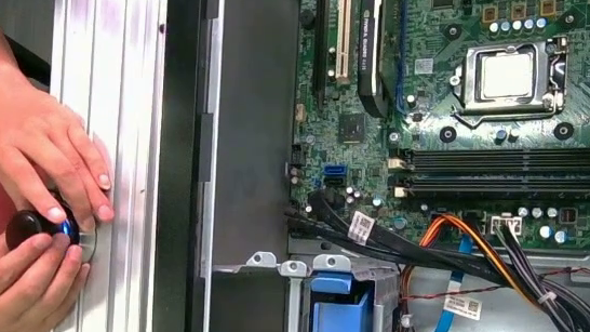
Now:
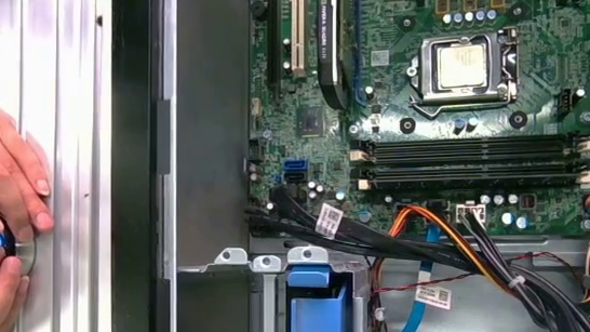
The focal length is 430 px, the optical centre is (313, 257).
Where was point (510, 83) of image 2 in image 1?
[557, 94]
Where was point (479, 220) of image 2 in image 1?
[513, 232]
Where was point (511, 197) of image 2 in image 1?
[550, 210]
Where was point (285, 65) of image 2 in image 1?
[330, 73]
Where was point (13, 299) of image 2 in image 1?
[72, 283]
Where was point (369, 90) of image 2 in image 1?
[410, 98]
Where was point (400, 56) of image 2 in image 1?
[444, 65]
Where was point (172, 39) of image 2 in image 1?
[217, 57]
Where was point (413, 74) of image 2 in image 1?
[456, 83]
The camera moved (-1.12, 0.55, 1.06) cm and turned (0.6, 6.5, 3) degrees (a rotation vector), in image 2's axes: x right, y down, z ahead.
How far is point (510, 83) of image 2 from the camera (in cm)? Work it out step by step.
Same point in image 1: (557, 94)
Lens distortion: small
Corrected for the turn = (557, 94) rotated by (-0.6, -6.5, -3) degrees = (487, 97)
Shift in x = 487 - 510 = -23 px
Pixels from centre = 487 - 313 = 174 px
Depth = (focal length * move right - pixels from centre * move ahead) / shift = (430 * (-1.12) - 174 * 1.06) / (-23) = (-481.6 - 184.44) / (-23) = -666.04 / (-23) = 29.0 cm
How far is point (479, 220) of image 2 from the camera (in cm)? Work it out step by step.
Same point in image 1: (513, 232)
Lens distortion: small
Corrected for the turn = (513, 232) rotated by (-0.6, -6.5, -3) degrees = (455, 229)
Shift in x = 455 - 479 = -24 px
Pixels from centre = 455 - 313 = 142 px
Depth = (focal length * move right - pixels from centre * move ahead) / shift = (430 * (-1.12) - 142 * 1.06) / (-24) = (-481.6 - 150.52) / (-24) = -632.12 / (-24) = 26.3 cm
